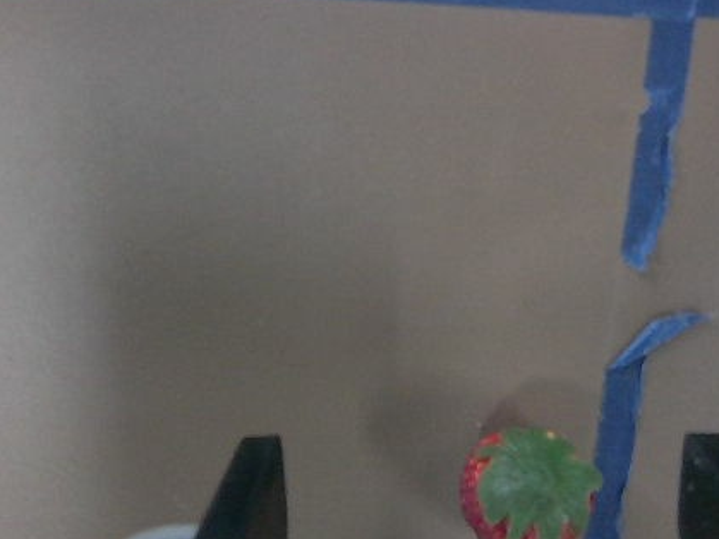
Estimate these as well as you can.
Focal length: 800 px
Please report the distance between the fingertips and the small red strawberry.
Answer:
22 millimeters
